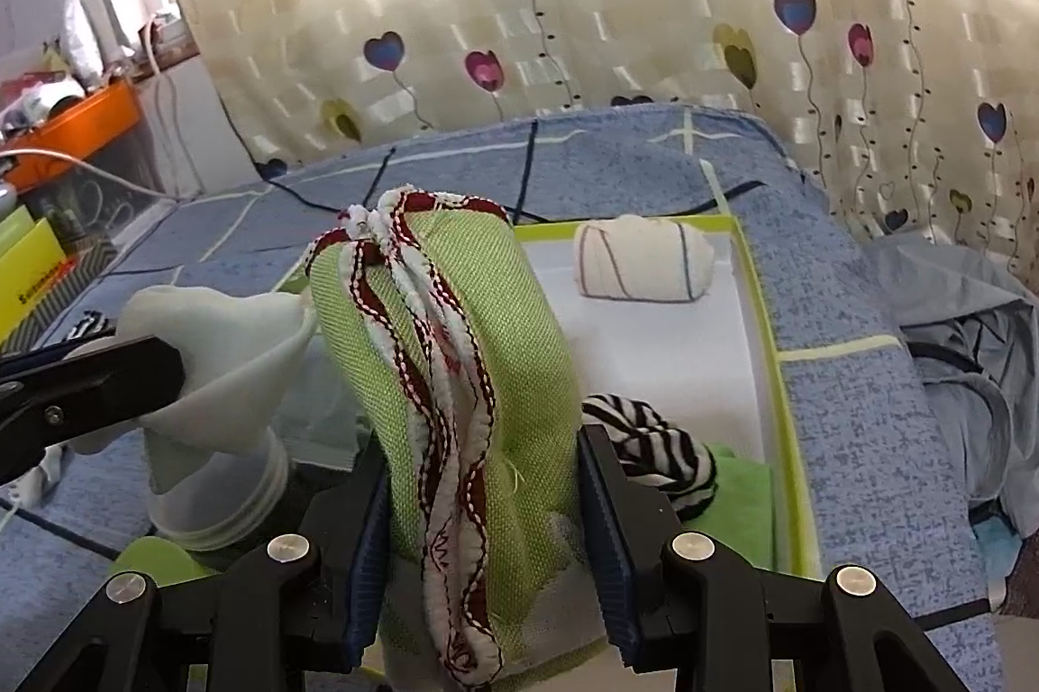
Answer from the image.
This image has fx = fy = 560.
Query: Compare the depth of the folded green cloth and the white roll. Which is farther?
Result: The white roll.
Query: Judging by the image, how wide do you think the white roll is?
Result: It's about 4.8 centimetres across.
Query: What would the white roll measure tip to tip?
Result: I'd guess 8.1 centimetres.
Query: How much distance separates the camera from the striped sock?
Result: That's 19.8 centimetres.
